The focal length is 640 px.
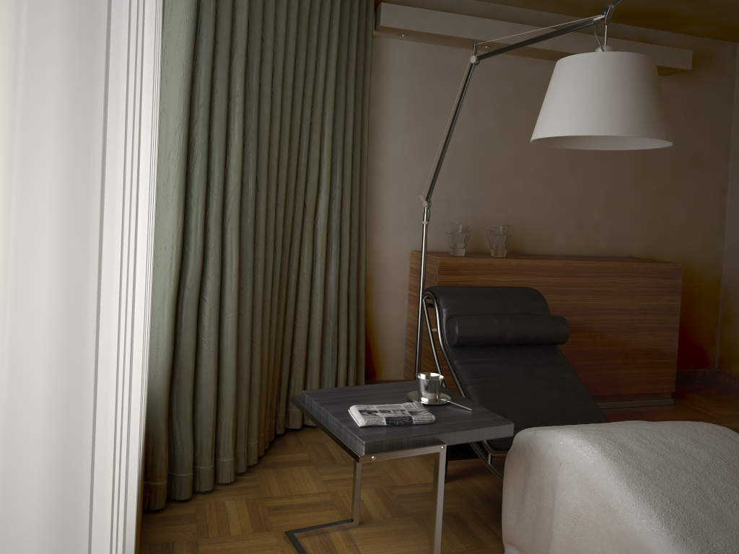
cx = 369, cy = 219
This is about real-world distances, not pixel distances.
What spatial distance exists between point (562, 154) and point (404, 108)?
3.75ft

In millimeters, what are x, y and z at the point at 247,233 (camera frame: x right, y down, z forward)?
(-506, 57, 2635)

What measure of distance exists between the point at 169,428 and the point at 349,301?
4.24 feet

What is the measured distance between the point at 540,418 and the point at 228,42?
6.29 feet

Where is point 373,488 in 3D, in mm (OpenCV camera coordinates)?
(16, 1106, 2620)

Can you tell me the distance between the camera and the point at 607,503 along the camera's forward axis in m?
1.71

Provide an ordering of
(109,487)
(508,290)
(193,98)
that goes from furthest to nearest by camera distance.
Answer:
(508,290) > (193,98) > (109,487)

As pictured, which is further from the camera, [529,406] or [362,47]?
[362,47]

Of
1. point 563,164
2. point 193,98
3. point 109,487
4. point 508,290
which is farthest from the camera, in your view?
point 563,164

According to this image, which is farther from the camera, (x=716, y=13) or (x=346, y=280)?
(x=716, y=13)

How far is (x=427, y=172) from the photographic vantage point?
3930 millimetres

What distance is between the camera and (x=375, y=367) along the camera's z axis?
3877mm

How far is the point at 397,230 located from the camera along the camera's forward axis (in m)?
3.88

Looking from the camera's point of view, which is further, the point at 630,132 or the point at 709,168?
the point at 709,168

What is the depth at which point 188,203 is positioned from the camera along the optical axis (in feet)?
7.78

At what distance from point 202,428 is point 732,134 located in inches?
165

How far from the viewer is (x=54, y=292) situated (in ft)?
1.07

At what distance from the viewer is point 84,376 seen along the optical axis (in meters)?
0.34

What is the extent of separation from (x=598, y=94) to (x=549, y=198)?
2315 mm

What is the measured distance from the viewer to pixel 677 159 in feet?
14.8

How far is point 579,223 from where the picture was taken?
4.28m

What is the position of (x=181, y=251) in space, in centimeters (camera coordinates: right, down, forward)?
(-68, 12, 232)

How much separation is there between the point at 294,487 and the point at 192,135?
146 centimetres
